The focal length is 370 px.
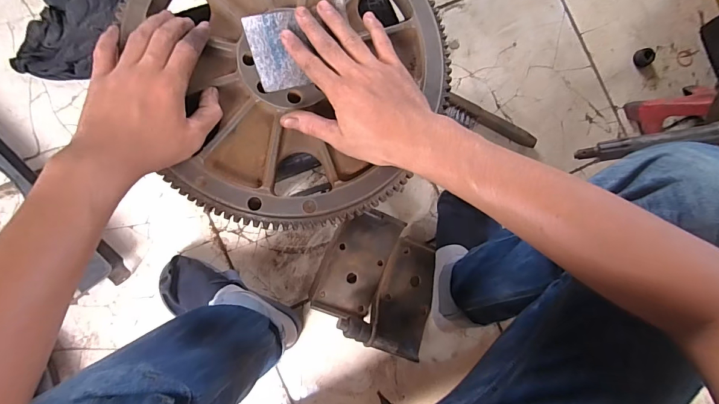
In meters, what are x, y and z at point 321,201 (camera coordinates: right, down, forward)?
(-0.035, -0.001, 0.348)

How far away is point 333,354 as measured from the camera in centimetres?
67.3

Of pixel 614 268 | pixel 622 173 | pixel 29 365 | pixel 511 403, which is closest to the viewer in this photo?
pixel 29 365

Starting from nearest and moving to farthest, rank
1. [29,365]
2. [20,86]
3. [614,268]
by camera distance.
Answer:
[29,365], [614,268], [20,86]

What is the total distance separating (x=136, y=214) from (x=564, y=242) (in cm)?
67.4

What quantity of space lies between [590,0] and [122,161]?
0.872m

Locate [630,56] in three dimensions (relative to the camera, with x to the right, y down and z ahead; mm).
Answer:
(543, -292, 741)

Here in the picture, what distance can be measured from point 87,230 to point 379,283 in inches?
19.50

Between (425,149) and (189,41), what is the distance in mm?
225

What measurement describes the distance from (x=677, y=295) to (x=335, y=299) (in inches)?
19.76

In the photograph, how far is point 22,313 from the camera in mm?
215

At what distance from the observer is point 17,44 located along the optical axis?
0.655 m

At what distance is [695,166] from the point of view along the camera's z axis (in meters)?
0.276

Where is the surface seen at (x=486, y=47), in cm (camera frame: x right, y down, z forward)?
(24.8, -30.0, 72.1)

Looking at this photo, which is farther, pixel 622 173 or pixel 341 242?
pixel 341 242

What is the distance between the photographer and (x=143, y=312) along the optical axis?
651 mm

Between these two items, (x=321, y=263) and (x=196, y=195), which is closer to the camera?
(x=196, y=195)

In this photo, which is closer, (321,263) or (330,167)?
(330,167)

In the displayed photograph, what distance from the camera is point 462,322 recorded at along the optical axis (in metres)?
0.549

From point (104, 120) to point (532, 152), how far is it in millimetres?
685

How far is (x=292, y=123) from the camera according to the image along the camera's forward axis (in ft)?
1.077

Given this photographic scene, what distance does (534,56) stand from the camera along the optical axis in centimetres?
73.4

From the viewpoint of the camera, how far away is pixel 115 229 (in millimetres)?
648
